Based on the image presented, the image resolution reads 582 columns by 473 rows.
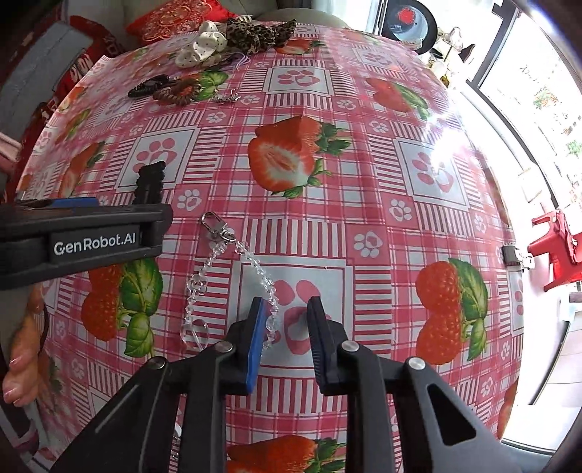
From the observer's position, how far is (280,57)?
0.22m

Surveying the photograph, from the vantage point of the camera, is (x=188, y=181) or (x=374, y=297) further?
(x=188, y=181)

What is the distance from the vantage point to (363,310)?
128 millimetres

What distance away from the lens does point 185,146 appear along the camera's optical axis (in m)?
0.17

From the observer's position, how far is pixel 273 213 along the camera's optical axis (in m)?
0.15

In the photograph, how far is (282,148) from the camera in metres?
0.16

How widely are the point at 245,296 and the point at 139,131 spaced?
20.8 centimetres

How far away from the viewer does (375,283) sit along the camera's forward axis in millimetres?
133

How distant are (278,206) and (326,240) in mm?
39

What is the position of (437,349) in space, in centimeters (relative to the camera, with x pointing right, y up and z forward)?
(10.6, -7.0, 11.8)

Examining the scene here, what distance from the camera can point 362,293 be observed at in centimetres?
13.1

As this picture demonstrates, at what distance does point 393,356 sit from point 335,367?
0.257 ft

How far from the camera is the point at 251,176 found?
156 mm

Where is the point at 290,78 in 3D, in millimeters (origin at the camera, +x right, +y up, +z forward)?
(6, 192, 200)

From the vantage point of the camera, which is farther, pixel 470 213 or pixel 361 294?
pixel 470 213

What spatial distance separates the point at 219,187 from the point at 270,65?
201 mm

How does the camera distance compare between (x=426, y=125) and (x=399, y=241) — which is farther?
(x=426, y=125)

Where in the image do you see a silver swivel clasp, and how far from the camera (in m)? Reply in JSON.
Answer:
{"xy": [213, 225], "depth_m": 0.144}

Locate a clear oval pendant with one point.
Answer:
(195, 333)
